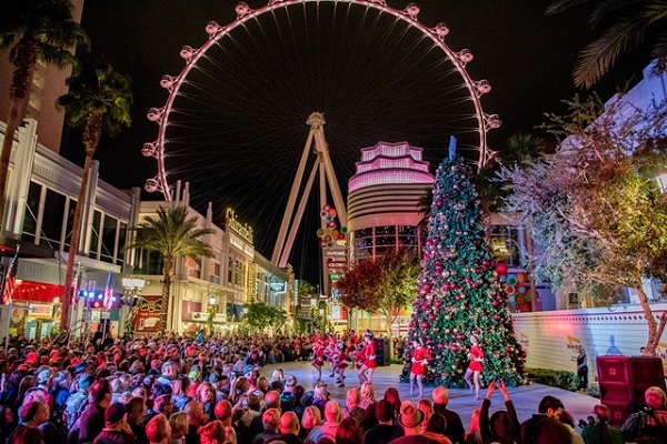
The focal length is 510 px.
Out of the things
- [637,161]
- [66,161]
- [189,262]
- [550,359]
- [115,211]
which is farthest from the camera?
[189,262]

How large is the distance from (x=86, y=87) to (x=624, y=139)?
2567 cm

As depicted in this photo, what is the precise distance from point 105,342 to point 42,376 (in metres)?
15.3

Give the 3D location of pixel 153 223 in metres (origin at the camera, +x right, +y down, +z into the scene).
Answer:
(-12.86, 0.12, 36.25)

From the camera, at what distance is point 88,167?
27547 millimetres

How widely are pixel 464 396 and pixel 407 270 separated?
935 inches

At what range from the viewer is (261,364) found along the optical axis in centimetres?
3070

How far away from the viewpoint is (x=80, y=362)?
11672 mm

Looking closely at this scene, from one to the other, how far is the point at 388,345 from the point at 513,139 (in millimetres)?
16075

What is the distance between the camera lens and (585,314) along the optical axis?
20.0 metres

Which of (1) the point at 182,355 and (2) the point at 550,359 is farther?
(2) the point at 550,359

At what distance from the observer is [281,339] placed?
126 ft

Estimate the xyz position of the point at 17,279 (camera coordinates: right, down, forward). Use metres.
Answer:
(-15.82, 2.86, 25.31)

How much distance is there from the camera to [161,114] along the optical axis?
41.0 m

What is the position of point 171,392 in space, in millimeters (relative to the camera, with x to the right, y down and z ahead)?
(-2847, 3004, 8906)

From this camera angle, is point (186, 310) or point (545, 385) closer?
point (545, 385)

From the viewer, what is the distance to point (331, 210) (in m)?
66.7

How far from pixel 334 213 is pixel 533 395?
50595 mm

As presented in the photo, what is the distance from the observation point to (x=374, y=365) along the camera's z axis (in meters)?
17.3

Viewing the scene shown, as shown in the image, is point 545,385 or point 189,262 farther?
point 189,262

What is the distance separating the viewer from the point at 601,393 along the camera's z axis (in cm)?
972

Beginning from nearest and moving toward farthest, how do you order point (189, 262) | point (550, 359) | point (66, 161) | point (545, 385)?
point (545, 385), point (550, 359), point (66, 161), point (189, 262)

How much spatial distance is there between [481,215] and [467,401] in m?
7.24
